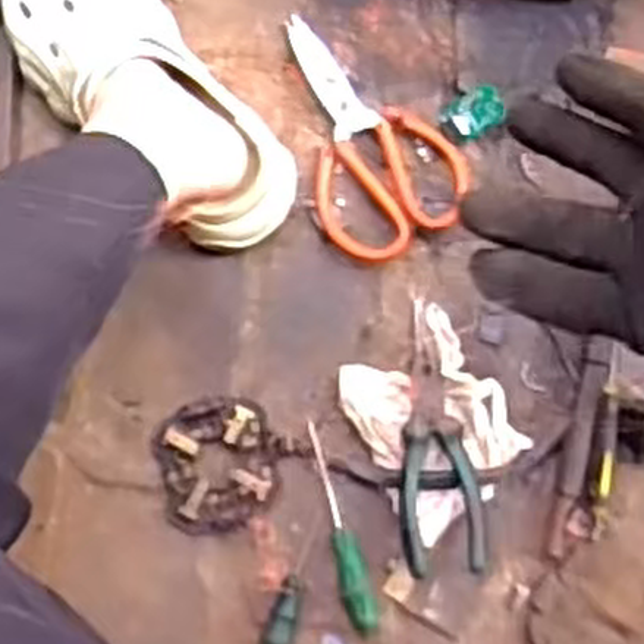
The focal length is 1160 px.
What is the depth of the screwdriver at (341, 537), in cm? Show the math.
Edges: (311, 421), (369, 636)
True span across the view ≈ 15.1 cm
Span in the image = √((369 − 311)² + (636 − 421)²) = 223 px
Distance = focal length × true span / span in the image = 1160 × 15.1 / 223 = 78.5 cm
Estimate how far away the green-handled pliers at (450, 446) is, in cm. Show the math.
Edges: (428, 367), (480, 576)
True span across the view ≈ 14.6 cm
Span in the image = √((480 − 428)² + (576 − 367)²) = 215 px
Distance = focal length × true span / span in the image = 1160 × 14.6 / 215 = 78.8 cm
